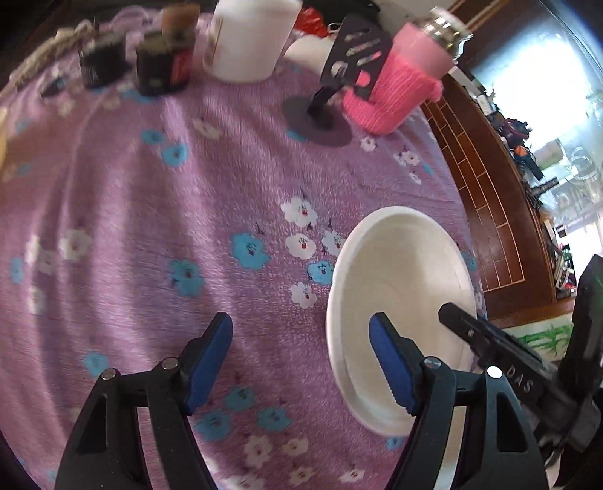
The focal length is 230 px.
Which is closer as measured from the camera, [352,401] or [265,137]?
[352,401]

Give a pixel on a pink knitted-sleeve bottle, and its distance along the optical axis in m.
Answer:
(399, 87), 0.175 m

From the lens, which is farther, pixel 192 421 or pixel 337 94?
pixel 337 94

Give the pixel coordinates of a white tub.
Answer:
(248,41)

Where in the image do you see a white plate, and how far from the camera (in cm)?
(399,294), 18.2 cm

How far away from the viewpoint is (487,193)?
24.10 inches

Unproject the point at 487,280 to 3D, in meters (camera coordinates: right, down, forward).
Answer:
(0.676, 0.094, 0.639)

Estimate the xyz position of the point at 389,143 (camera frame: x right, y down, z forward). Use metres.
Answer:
(0.113, -0.142, 0.256)

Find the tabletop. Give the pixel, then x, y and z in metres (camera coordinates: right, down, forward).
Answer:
[158,225], at (-0.090, -0.018, 0.125)

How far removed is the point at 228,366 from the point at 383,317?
9.2 cm

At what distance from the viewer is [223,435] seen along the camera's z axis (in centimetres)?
10.5

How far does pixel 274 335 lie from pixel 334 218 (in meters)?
0.101

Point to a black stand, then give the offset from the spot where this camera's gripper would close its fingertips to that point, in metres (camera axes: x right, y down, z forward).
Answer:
[322, 113], offset (0.024, -0.193, 0.095)

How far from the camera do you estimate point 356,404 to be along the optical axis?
3.63 inches

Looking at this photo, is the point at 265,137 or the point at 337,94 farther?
the point at 337,94

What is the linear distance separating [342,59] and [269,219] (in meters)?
0.160

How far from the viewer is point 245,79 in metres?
0.192

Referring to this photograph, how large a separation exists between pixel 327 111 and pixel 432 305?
233mm

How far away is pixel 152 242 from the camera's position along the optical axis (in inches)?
4.77

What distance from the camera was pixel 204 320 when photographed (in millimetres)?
124

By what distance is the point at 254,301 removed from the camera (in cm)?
14.0

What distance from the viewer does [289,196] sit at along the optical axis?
0.563 feet
